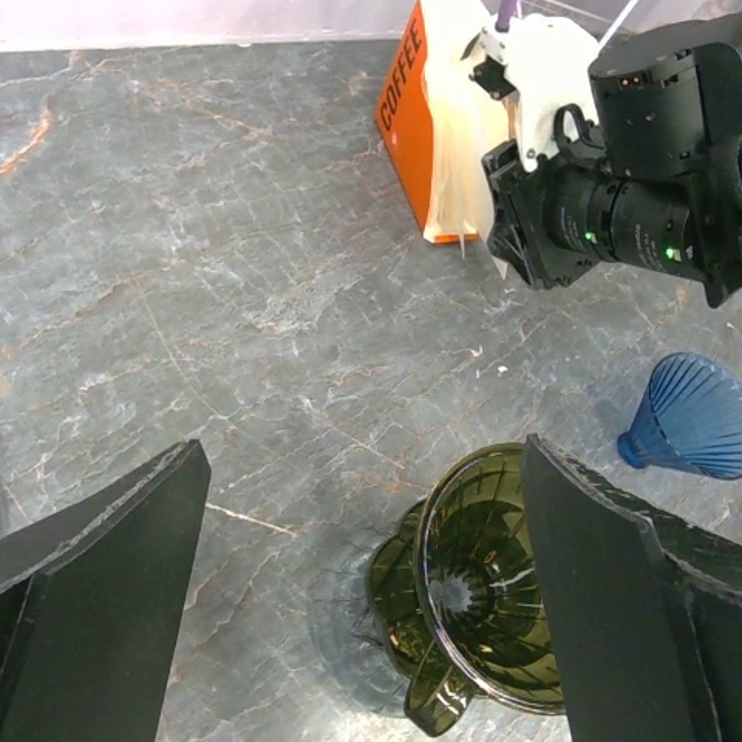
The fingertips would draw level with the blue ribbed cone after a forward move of 205mm.
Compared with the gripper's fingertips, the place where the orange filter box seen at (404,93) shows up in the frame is higher.
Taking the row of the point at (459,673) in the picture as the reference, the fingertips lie above it.
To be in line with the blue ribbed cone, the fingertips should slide 241mm right.
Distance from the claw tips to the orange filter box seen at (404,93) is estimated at 447mm.
